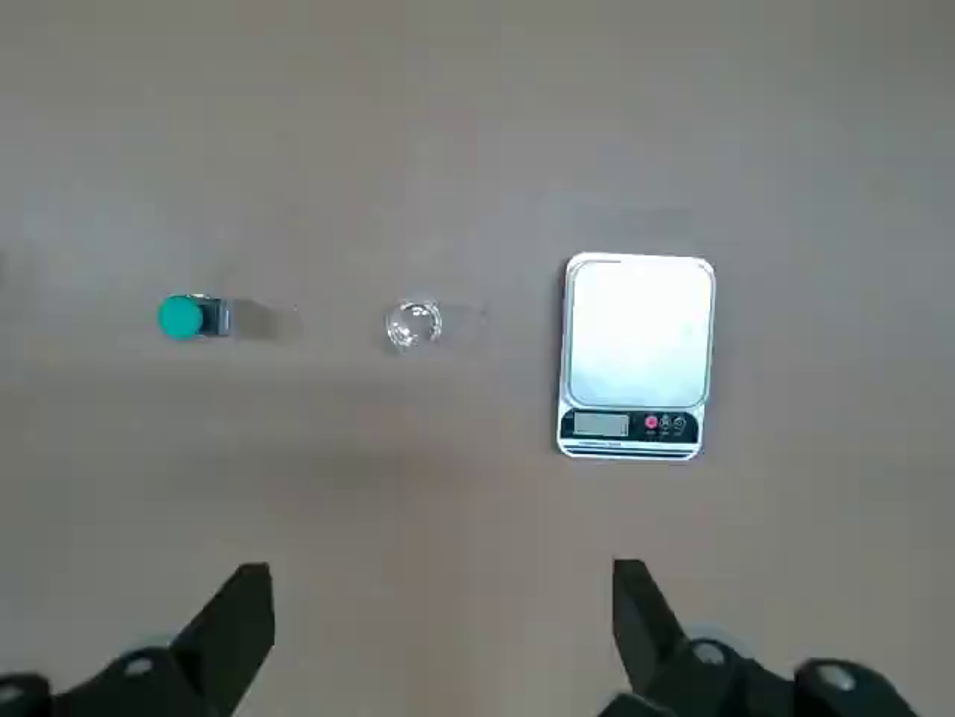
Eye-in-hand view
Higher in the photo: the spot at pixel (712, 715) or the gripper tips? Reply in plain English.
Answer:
The gripper tips are higher in the photo.
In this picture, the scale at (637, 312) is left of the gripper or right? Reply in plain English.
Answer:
For alignment with the scale at (637, 312), the direction of travel is right.
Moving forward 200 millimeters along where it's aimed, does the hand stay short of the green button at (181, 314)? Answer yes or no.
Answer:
Yes.
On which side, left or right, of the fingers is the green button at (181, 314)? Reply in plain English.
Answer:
From the hand's current position, the green button at (181, 314) is to the left.
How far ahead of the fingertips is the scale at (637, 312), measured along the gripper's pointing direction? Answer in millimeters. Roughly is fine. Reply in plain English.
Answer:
For the fingertips to be even with the scale at (637, 312), the arm must advance 410 millimeters.
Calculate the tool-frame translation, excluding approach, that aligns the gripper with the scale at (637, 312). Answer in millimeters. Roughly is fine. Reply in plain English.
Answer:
The alignment correction needed for the scale at (637, 312) in the tool frame is 160 millimeters right and 54 millimeters up.
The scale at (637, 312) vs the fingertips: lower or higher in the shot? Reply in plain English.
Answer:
The scale at (637, 312) is higher in the shot.
